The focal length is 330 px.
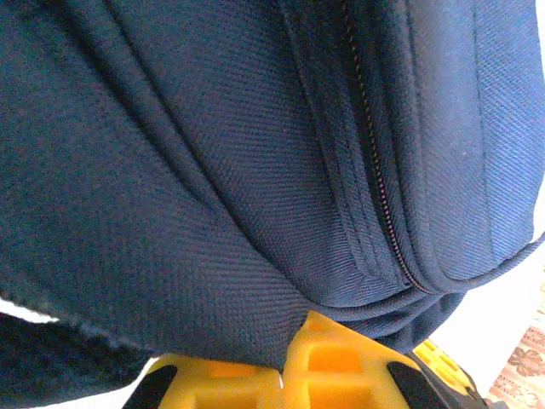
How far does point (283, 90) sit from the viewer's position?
79 millimetres

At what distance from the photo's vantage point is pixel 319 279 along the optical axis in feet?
0.330

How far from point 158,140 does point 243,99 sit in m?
0.022

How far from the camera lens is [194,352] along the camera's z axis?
0.060 m

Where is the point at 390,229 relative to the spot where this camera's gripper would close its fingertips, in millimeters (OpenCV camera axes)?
(32, -27, 4)

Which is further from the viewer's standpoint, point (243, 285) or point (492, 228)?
point (492, 228)

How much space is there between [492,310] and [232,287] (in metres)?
0.597

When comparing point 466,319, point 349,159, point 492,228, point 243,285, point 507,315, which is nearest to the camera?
point 243,285

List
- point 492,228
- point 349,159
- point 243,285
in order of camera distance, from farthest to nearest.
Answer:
point 492,228, point 349,159, point 243,285

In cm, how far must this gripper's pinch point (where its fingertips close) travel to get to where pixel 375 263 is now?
3.7

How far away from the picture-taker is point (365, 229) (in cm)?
10.0

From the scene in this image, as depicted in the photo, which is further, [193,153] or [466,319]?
[466,319]

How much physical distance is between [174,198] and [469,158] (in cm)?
8.3

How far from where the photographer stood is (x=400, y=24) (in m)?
0.068

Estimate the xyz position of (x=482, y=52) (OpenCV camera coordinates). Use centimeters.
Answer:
(5.3, -3.9, 8.4)

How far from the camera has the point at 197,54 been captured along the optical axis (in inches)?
2.59

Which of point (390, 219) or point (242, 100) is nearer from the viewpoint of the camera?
point (242, 100)

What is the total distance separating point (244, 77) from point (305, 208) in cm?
3.7

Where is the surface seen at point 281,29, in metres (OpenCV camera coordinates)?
(0.001, -0.040, 0.074)

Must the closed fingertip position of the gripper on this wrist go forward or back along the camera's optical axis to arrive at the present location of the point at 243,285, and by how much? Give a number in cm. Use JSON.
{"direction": "back", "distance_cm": 2.8}

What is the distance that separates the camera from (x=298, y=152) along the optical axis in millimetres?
86

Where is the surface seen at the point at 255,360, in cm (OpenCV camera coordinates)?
(-0.4, 3.0, 6.4)

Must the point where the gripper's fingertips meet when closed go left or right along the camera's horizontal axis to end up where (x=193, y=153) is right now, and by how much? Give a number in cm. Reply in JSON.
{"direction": "left", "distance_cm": 1.9}

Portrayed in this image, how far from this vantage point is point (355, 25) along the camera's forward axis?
70 mm

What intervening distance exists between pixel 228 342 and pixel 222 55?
0.188 feet

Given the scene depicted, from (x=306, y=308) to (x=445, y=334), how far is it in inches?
16.39

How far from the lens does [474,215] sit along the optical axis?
0.105 m
